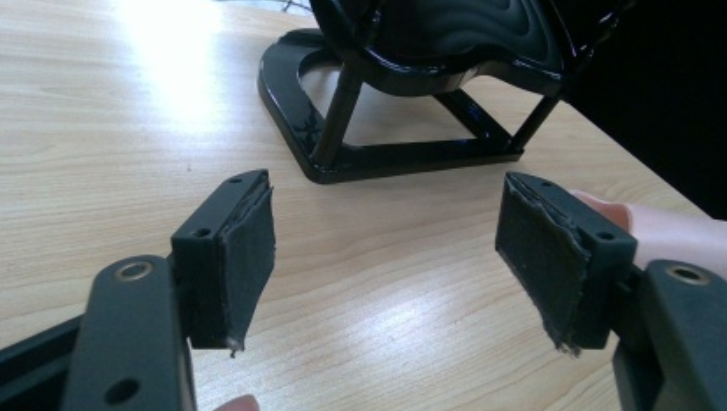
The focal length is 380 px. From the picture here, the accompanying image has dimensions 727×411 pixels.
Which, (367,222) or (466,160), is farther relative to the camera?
(466,160)

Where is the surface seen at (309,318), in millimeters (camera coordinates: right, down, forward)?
(-29, 62, 209)

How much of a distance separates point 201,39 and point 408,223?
0.278 m

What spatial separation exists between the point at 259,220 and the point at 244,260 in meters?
0.012

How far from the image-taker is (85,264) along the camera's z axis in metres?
0.189

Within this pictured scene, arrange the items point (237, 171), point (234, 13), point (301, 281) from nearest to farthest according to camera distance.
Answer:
point (301, 281), point (237, 171), point (234, 13)

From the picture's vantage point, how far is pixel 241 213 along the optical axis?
0.087 meters

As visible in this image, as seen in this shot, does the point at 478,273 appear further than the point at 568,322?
Yes

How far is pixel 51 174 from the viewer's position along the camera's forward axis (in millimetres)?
217

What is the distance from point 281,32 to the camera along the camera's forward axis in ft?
1.490

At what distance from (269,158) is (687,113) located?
0.879 m

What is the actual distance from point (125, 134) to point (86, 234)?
8.8 centimetres

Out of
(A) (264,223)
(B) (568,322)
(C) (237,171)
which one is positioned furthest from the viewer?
(C) (237,171)

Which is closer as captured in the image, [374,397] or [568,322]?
[568,322]

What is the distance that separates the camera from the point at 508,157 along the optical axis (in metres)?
0.413

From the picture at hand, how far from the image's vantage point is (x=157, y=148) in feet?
0.850

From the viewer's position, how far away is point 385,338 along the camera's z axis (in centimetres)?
21.7

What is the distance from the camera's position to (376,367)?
202 millimetres

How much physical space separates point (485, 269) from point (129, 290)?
0.258m

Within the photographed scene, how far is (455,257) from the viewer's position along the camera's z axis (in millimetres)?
284

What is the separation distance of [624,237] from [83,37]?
0.400 metres

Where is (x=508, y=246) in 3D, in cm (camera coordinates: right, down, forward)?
(4.1, 1.2, 10.7)

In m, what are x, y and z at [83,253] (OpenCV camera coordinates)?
(-0.143, 0.025, 0.192)
